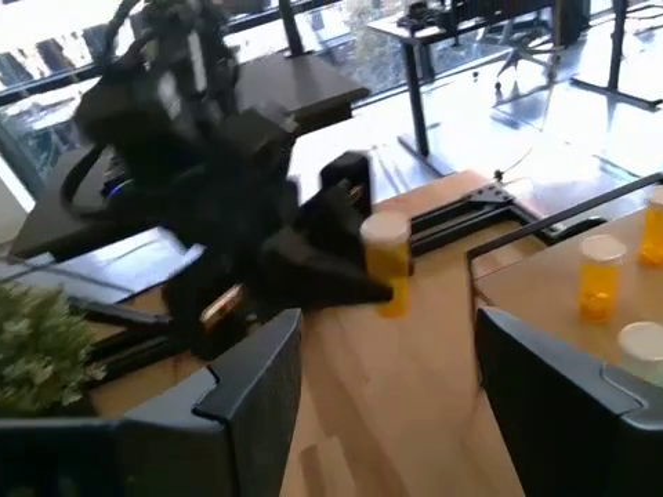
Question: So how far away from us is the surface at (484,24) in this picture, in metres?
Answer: 2.074 m

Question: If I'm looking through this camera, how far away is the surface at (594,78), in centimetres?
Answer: 299.6 cm

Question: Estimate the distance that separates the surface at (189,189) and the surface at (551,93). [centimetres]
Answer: 337.1 cm

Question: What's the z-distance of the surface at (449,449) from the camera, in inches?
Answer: 16.6 in

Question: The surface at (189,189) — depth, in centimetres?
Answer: 29.8 cm

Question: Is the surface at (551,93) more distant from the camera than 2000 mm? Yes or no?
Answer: yes

